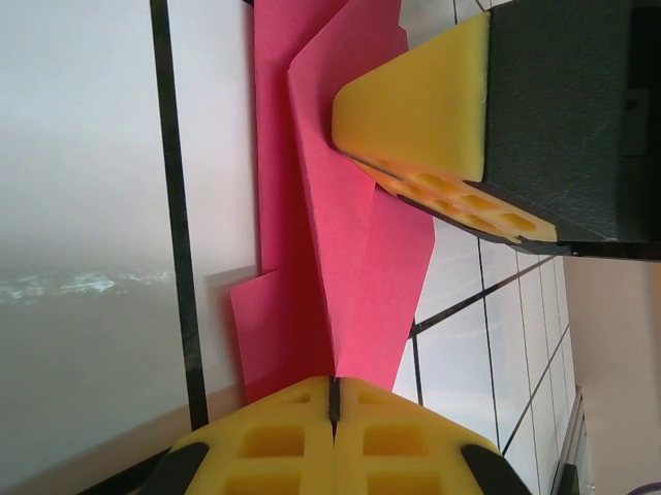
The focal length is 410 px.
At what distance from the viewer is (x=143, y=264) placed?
73mm

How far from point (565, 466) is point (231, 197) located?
1.624 feet

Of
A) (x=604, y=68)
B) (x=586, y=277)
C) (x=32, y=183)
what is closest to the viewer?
(x=32, y=183)

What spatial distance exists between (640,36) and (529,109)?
35 millimetres

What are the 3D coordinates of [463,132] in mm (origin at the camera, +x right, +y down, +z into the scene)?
(28, -24, 85)

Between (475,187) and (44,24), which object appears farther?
(475,187)

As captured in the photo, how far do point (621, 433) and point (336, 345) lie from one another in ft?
2.24

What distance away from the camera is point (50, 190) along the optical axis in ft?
0.20

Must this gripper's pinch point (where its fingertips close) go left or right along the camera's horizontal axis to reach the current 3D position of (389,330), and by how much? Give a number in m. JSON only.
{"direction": "right", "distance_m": 0.019}

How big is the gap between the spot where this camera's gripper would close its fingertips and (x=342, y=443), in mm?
29

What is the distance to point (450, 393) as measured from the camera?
0.19m

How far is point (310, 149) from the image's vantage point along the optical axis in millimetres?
101

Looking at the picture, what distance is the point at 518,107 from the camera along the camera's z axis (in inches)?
3.30

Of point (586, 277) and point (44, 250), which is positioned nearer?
point (44, 250)

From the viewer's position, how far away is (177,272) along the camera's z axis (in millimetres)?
79

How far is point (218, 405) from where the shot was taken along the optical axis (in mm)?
84

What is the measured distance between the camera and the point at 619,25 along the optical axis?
0.08 meters

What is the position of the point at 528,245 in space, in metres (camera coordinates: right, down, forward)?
(0.062, -0.001, 0.126)

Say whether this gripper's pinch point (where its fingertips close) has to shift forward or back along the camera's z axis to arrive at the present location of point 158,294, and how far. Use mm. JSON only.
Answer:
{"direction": "back", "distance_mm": 18}

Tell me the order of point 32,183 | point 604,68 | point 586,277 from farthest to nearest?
point 586,277
point 604,68
point 32,183

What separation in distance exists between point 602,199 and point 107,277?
0.320 ft

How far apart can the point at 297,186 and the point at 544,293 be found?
39.2cm

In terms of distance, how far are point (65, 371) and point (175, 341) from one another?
0.062 feet

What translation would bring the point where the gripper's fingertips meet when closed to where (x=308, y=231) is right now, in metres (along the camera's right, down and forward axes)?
(-0.007, -0.039, 0.012)

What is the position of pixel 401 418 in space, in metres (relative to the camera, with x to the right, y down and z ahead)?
(0.013, 0.030, 0.072)

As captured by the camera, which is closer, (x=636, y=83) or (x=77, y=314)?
(x=77, y=314)

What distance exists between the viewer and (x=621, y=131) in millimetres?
86
